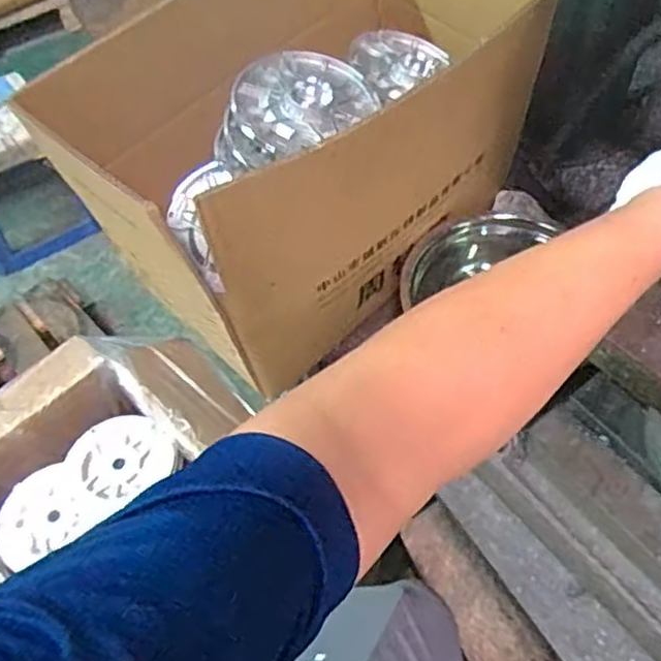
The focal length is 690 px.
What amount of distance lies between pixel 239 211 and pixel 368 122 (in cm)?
13.3

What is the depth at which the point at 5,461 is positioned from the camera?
0.908 meters

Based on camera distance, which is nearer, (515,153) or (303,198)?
(303,198)

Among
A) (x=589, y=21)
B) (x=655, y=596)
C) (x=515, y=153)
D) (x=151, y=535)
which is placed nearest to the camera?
(x=151, y=535)

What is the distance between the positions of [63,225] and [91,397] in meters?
1.117

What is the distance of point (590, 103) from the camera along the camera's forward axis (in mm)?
818

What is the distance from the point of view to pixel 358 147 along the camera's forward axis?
1.951 feet

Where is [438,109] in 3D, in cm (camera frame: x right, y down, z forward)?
(10.1, -20.6, 63.4)

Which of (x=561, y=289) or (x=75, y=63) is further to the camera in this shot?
(x=75, y=63)

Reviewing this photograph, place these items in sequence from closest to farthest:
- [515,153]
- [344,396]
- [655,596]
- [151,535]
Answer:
[151,535] → [344,396] → [655,596] → [515,153]

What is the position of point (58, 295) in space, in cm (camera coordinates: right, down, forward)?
(-59.6, -7.8, 155.8)

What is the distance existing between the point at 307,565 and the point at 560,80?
2.486 ft

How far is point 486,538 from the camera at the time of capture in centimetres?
68.6

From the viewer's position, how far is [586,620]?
63.0 cm

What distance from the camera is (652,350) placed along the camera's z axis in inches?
16.76

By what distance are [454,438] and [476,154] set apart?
0.508 meters

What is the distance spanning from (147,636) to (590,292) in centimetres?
25.6

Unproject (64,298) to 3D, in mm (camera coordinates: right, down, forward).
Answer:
(-580, -71, 1552)

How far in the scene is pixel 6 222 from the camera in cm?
180.6

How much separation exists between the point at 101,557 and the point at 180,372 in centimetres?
70.9

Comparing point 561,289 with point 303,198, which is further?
point 303,198

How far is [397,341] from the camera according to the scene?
1.100ft

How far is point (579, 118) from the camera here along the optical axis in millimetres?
829
